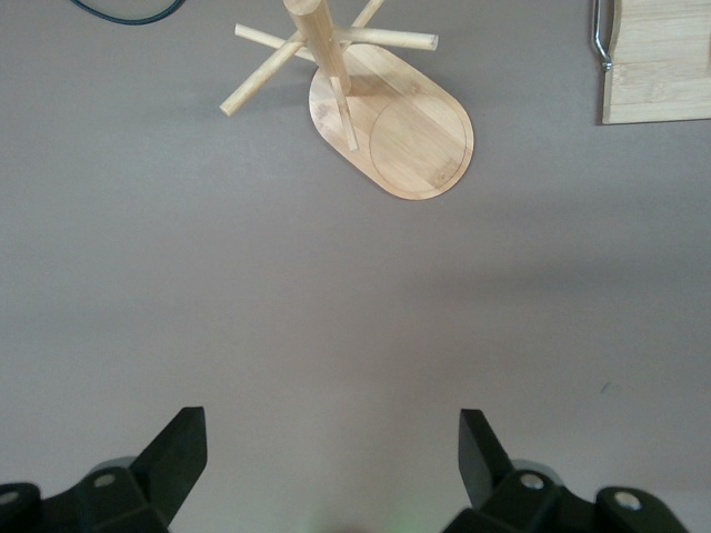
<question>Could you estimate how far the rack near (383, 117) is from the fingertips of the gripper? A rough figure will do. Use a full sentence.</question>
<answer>Measured from the fingertips, the rack near (383, 117) is 18 in away.</answer>
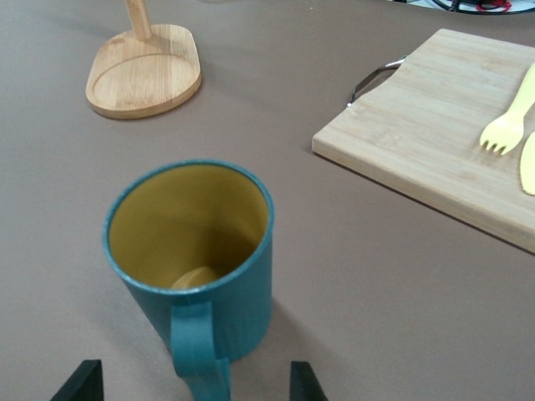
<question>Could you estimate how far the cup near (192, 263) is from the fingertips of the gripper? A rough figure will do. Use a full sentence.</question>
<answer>Measured from the fingertips, the cup near (192, 263) is 5 in away.</answer>
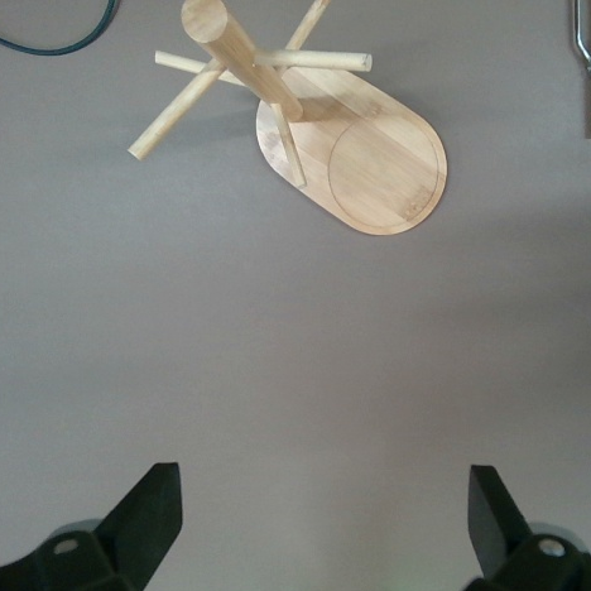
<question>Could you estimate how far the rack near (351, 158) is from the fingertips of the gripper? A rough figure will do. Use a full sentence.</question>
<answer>Measured from the fingertips, the rack near (351, 158) is 17 in away.</answer>
